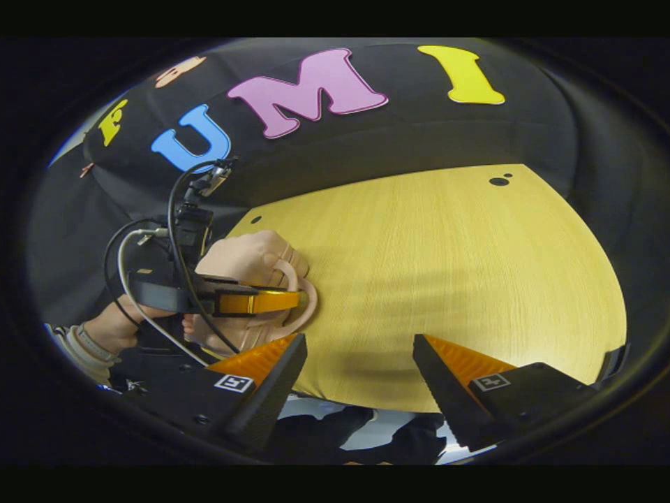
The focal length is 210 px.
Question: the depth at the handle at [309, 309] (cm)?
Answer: roughly 34.5 centimeters

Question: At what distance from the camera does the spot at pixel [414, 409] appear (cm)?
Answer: roughly 17.5 centimeters

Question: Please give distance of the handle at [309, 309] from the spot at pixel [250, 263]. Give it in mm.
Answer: roughly 137 millimeters

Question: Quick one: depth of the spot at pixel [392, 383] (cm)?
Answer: roughly 21.9 centimeters

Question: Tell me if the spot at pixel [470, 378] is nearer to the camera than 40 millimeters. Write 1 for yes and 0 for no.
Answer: 0

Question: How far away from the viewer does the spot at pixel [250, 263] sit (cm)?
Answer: roughly 34.8 centimeters

